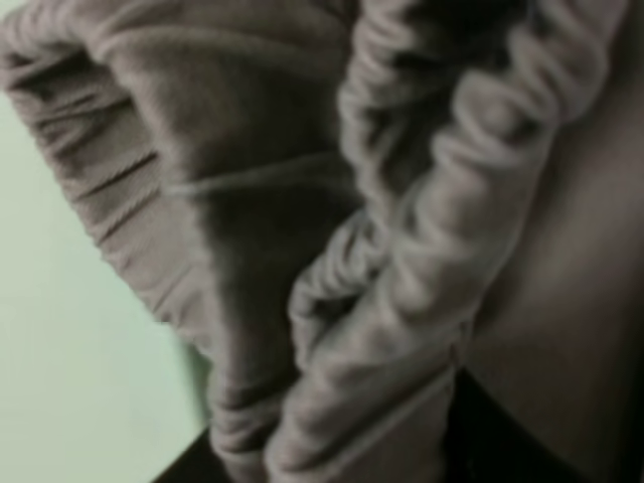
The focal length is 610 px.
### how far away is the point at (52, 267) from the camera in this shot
The camera is 7.9in from the point at (52, 267).

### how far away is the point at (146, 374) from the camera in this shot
The camera is 8.2in from the point at (146, 374).

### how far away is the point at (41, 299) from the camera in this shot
The camera is 8.0in from the point at (41, 299).

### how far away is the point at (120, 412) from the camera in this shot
The camera is 8.4in from the point at (120, 412).

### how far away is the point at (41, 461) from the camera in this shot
The camera is 8.7in from the point at (41, 461).

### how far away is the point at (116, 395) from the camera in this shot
The camera is 8.3in from the point at (116, 395).

